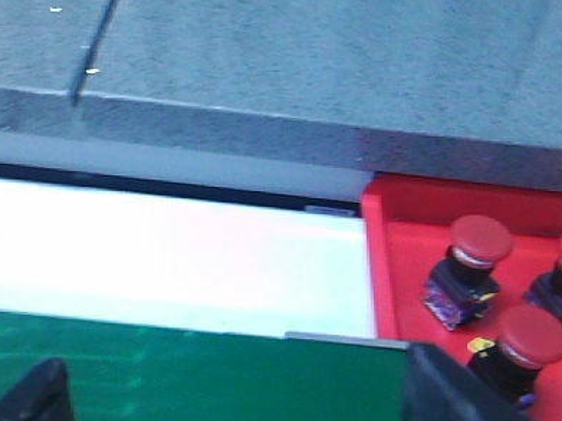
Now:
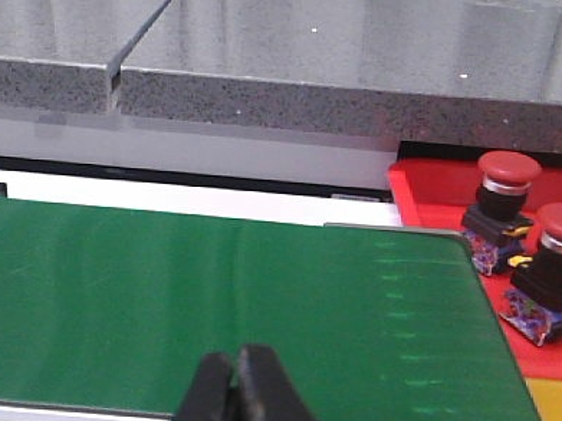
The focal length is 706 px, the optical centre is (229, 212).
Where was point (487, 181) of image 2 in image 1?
[457, 250]
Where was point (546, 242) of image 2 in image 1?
[503, 348]
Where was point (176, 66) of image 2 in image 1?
[141, 90]
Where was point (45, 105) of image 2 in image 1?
[4, 125]
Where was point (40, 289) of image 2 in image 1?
out of view
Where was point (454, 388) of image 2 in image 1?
out of view
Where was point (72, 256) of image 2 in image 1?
hidden
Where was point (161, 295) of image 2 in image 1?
out of view
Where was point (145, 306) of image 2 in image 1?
out of view
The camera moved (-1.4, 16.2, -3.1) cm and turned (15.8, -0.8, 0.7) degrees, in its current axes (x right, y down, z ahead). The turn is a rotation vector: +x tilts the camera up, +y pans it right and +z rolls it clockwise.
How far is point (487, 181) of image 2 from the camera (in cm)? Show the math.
Same point in image 1: (457, 250)
Lens distortion: small
Corrected for the turn = (457, 250) rotated by (-15.8, 0.8, -0.7) degrees = (483, 451)
Shift in y = 451 - 181 = 270 px
Pixels from centre = 451 - 212 = 239 px
Depth = (focal length × move down - pixels from centre × move ahead) / shift = (706 × 16.2 - 239 × (-3.1)) / 270 = (11437.2 - (-740.9)) / 270 = 12178.1 / 270 = 45.1 cm
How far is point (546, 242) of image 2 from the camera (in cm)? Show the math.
Same point in image 1: (503, 348)
Lens distortion: small
Corrected for the turn = (503, 348) rotated by (-15.8, 0.8, -0.7) degrees = (545, 565)
Shift in y = 565 - 242 = 323 px
Pixels from centre = 565 - 212 = 353 px
Depth = (focal length × move down - pixels from centre × move ahead) / shift = (706 × 16.2 - 353 × (-3.1)) / 323 = (11437.2 - (-1094.3)) / 323 = 12531.5 / 323 = 38.8 cm
